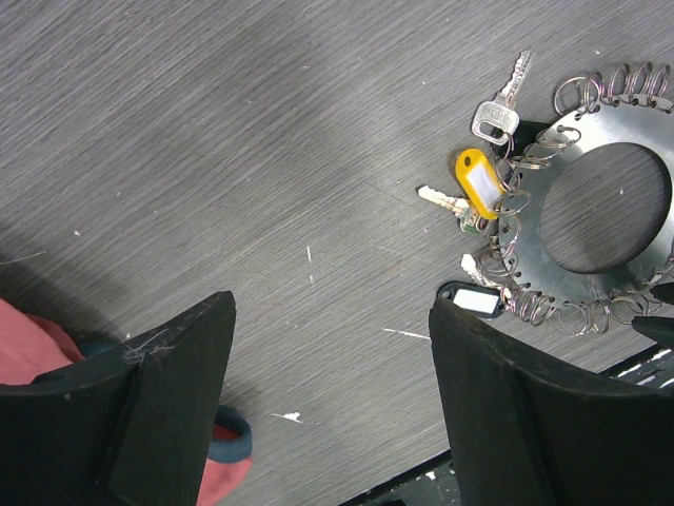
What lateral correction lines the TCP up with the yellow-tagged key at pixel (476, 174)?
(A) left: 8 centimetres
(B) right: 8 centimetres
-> (B) right: 8 centimetres
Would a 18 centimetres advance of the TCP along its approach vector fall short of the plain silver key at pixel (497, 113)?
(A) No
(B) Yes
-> (A) No
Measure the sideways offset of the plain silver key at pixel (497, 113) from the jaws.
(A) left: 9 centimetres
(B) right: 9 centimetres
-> (B) right: 9 centimetres
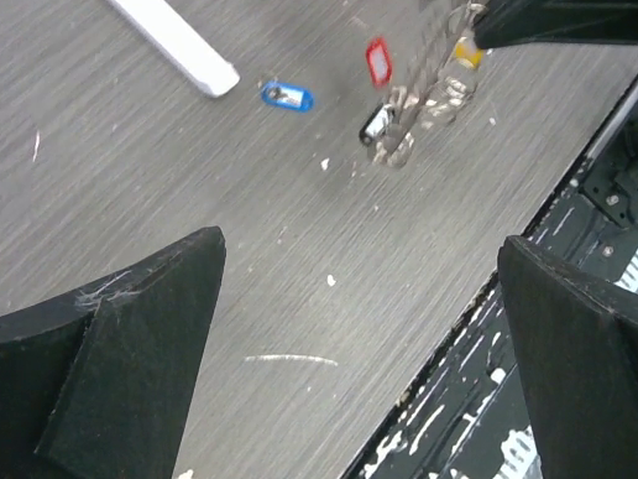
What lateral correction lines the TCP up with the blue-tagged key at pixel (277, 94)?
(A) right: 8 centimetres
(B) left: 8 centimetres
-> (B) left: 8 centimetres
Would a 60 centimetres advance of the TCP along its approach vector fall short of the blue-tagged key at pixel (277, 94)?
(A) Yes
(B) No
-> (B) No
